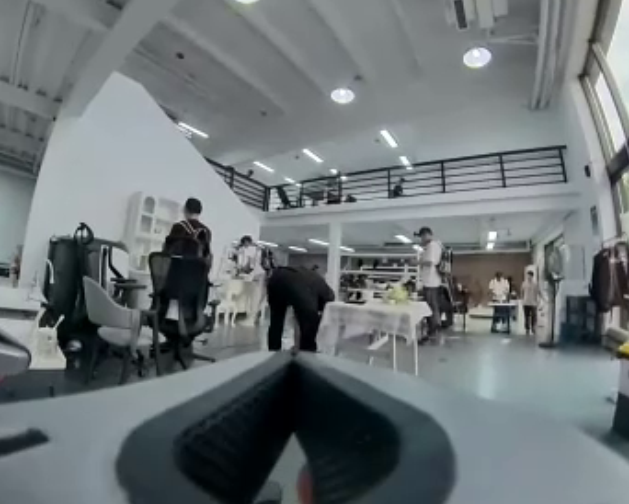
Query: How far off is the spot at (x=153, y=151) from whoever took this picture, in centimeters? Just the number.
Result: 361.7
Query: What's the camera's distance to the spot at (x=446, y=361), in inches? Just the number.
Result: 124.3
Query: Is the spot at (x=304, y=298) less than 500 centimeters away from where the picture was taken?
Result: Yes
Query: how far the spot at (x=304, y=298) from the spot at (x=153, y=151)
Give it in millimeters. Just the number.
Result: 3236
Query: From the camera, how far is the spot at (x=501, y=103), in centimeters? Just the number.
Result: 496.5
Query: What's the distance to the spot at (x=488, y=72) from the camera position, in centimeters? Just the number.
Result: 495.3
